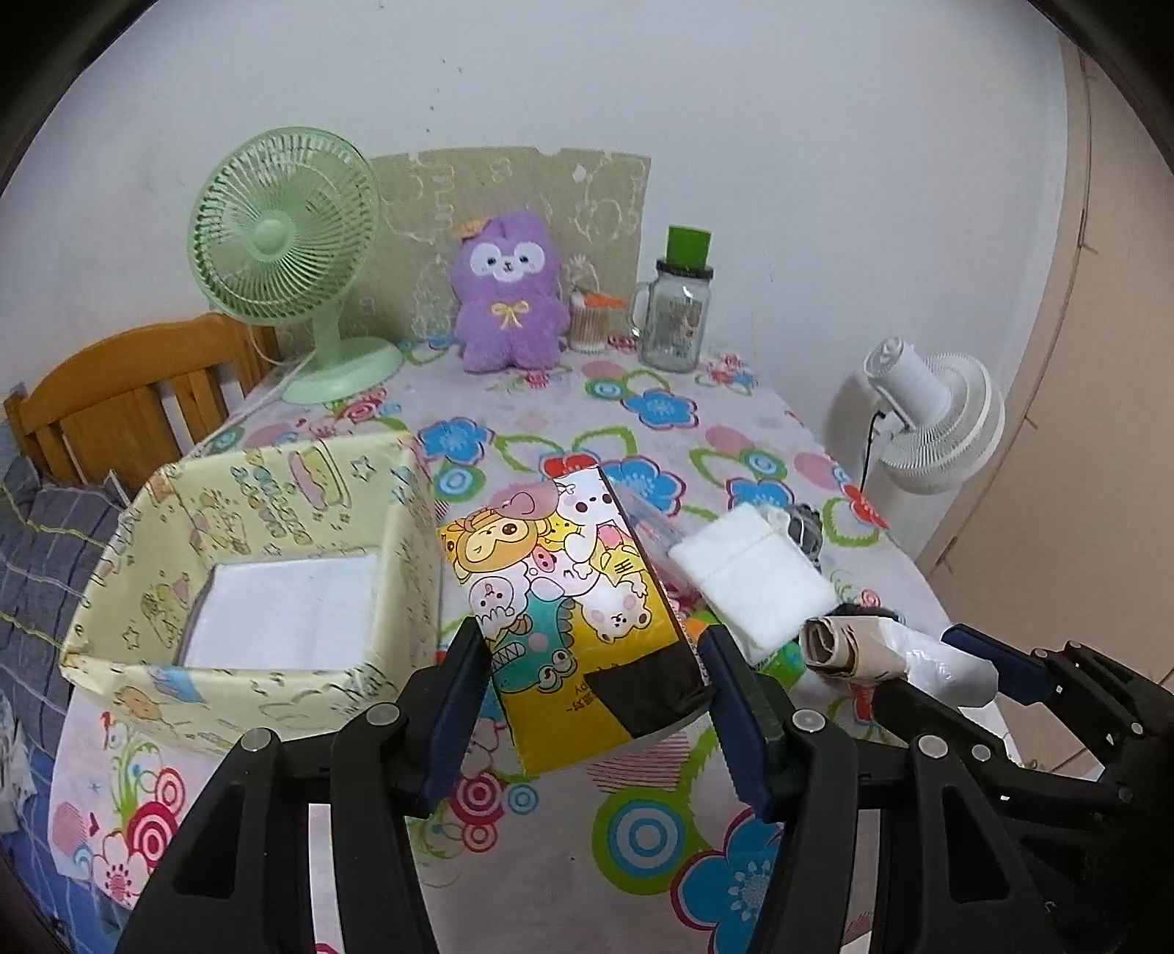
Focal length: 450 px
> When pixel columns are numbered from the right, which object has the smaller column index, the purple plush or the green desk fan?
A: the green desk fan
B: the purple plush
B
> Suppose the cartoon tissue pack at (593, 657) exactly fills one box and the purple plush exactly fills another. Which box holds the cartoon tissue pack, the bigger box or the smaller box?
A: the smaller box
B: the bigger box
A
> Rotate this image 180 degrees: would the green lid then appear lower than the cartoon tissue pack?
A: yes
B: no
A
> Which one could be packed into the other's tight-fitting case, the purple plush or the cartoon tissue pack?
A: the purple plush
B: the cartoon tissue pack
B
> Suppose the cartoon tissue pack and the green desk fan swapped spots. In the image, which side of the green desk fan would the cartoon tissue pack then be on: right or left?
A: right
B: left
B
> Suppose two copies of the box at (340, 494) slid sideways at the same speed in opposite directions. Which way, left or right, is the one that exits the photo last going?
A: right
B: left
A
